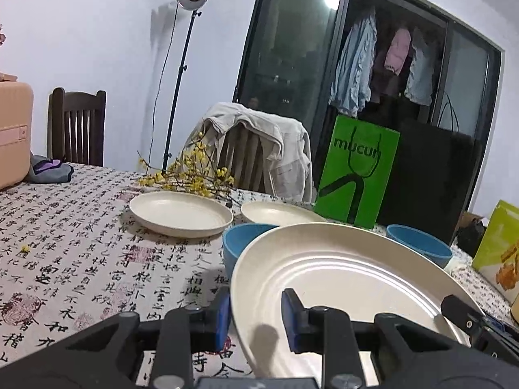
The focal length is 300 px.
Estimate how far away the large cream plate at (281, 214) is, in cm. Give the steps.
Actual span ≈ 20.0 cm
Opposite edges: (240, 208), (325, 219)
Span in pixels = √((325 - 240)² + (219 - 208)²) = 86 px
Distance from the camera = focal length · actual span / span in pixels = 300 · 20.0 / 86 = 69.8 cm
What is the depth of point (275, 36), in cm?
201.9
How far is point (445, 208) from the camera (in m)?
0.73
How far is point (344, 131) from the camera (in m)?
0.75
